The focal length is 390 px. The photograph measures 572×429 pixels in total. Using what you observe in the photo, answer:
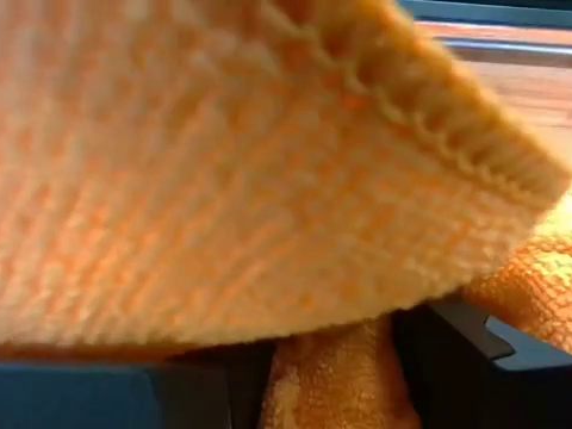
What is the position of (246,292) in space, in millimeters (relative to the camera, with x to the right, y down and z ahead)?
(-6, 11, 56)

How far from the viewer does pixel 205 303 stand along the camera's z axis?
56 mm

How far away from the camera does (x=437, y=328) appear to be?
0.073 meters

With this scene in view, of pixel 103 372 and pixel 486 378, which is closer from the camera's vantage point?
pixel 103 372

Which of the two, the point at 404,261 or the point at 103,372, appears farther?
the point at 404,261

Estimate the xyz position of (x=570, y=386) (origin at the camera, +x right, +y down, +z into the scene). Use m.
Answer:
(0.032, 0.019, 0.042)

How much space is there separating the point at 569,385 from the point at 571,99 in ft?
0.449

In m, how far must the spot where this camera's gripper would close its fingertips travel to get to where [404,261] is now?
0.052

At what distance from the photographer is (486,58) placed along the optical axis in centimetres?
14.1

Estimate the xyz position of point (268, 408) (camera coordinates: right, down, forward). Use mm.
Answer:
(-3, 39, 78)

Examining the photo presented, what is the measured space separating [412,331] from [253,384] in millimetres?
36

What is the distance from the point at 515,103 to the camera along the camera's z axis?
5.48 inches

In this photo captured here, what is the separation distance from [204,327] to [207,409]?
1.2cm

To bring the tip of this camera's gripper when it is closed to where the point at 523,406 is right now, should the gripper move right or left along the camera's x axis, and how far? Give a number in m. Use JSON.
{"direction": "right", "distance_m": 0.017}

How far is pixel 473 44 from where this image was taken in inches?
5.56

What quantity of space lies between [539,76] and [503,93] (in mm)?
15

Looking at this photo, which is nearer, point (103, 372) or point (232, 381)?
point (103, 372)

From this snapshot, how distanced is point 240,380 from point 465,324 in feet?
0.135

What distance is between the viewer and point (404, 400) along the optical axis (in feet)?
0.268

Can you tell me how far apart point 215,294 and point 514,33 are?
151 millimetres

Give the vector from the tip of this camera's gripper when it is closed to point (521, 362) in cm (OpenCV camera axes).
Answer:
(2.0, 0.1, -5.5)

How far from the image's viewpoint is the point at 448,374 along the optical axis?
69 mm

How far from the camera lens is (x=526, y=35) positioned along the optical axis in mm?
141

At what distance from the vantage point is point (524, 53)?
0.462ft
